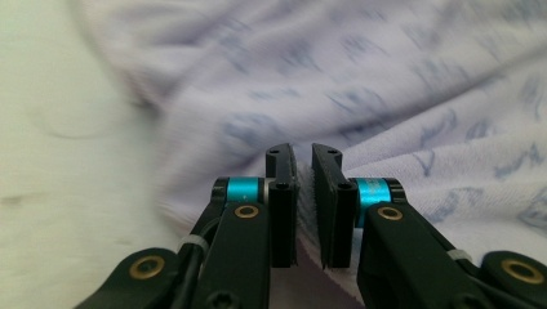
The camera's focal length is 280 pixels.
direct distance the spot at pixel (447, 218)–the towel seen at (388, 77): 0.090 m
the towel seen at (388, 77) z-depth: 0.167 m
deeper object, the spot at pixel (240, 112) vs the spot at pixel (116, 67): the spot at pixel (116, 67)
